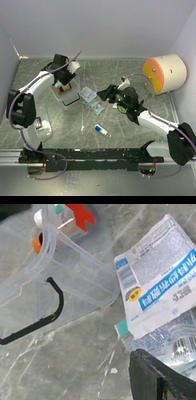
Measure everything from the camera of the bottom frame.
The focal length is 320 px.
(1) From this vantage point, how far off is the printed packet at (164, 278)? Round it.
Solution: 31 centimetres
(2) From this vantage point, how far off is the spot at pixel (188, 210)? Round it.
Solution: 35 centimetres
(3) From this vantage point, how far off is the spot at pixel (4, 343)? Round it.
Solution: 35 centimetres
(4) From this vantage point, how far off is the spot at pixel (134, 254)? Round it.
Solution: 35 centimetres
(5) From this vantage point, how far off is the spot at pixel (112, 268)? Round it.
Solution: 37 centimetres
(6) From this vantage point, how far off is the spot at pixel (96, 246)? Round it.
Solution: 42 centimetres
